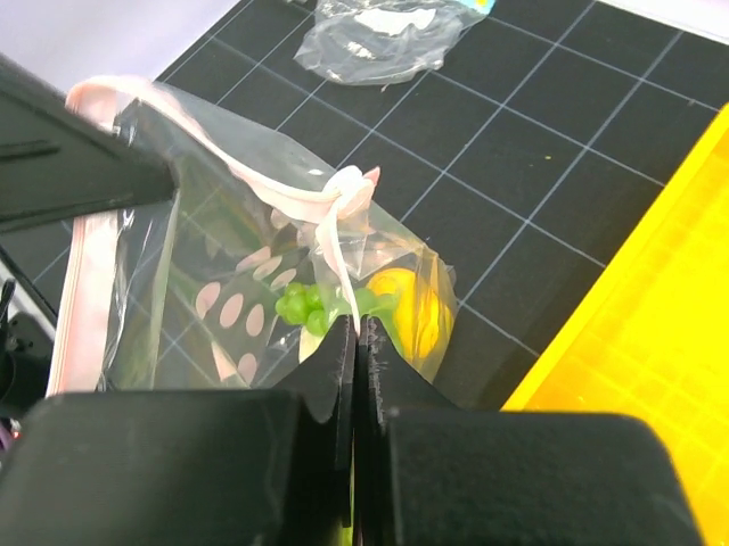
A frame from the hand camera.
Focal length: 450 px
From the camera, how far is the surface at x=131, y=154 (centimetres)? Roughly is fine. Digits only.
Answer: 15
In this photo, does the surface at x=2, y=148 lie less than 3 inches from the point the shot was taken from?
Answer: No.
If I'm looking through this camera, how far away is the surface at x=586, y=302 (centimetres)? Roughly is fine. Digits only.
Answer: 35
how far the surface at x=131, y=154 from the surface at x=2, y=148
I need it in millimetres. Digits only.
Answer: 36
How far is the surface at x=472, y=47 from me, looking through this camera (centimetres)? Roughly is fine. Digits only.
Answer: 54
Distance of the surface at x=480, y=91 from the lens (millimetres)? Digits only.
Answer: 514
